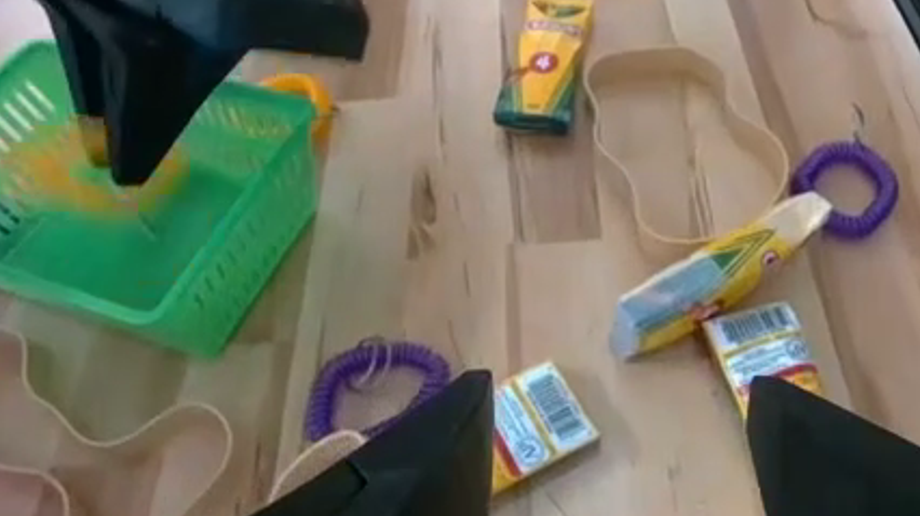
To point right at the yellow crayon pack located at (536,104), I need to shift 0.8 in to the left and 1.0 in up.
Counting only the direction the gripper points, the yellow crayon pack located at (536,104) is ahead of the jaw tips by 10.0 in.
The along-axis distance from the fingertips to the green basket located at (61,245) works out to 8.4 in.
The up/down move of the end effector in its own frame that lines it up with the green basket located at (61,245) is 1.3 in down.
